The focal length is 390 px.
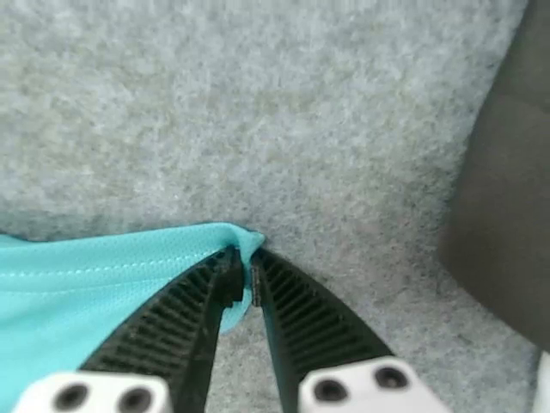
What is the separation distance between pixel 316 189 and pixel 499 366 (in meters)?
0.09

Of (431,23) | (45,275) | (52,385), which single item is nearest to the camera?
(52,385)

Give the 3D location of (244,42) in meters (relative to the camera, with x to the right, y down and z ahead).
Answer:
(-0.006, -0.039, 0.097)

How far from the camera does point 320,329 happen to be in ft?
0.30

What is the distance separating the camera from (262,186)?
11.1 cm

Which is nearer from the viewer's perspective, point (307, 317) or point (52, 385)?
point (52, 385)

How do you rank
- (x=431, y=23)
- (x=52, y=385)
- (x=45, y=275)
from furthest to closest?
(x=45, y=275) → (x=431, y=23) → (x=52, y=385)

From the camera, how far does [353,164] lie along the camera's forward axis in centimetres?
10.8

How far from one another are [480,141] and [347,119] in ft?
0.10

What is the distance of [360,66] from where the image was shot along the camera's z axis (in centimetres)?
9.8

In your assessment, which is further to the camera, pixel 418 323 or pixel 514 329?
pixel 418 323

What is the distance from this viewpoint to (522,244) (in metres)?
0.09

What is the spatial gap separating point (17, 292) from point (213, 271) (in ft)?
0.21

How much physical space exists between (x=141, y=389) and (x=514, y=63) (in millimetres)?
105

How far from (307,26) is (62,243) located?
91 mm

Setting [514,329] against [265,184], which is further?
[265,184]

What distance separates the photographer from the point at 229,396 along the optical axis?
142mm

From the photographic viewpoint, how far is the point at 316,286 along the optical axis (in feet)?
0.34

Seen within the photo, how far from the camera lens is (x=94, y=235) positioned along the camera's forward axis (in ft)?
0.39

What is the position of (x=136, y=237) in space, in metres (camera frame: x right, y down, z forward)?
(-0.039, 0.010, 0.115)

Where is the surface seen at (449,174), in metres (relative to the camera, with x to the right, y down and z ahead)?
(0.049, -0.008, 0.108)

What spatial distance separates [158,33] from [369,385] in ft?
0.30

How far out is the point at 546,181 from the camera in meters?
0.08
